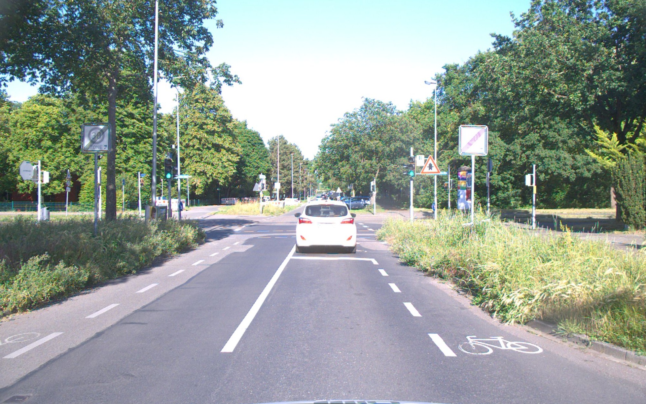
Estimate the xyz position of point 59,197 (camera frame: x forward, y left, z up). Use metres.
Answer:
(63.78, 31.61, 0.14)

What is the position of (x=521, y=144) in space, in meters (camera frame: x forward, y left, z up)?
(53.85, -19.17, 5.07)

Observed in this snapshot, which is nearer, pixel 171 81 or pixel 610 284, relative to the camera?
pixel 610 284

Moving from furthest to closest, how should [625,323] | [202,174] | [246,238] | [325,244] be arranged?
[202,174]
[246,238]
[325,244]
[625,323]

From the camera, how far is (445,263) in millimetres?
10865

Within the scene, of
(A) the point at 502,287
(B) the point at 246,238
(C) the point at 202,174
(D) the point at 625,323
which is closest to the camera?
(D) the point at 625,323

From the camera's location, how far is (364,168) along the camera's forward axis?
55.4m

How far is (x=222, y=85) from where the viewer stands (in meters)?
20.1

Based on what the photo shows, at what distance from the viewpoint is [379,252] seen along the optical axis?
16.1 metres

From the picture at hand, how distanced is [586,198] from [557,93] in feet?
140

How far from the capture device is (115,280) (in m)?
10.8

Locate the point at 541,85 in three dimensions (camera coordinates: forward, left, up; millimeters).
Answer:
(26081, -10243, 5204)

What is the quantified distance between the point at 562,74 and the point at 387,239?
16682 mm

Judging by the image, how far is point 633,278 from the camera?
248 inches

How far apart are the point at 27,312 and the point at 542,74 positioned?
941 inches

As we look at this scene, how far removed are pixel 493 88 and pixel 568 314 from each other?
81.9 ft

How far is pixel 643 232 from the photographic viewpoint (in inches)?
833

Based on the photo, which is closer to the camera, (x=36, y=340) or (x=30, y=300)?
(x=36, y=340)

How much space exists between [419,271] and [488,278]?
3409 mm

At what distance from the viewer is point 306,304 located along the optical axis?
26.8ft

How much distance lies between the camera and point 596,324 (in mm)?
6058

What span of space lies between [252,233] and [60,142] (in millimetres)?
43353

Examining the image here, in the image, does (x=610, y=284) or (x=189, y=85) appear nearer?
(x=610, y=284)
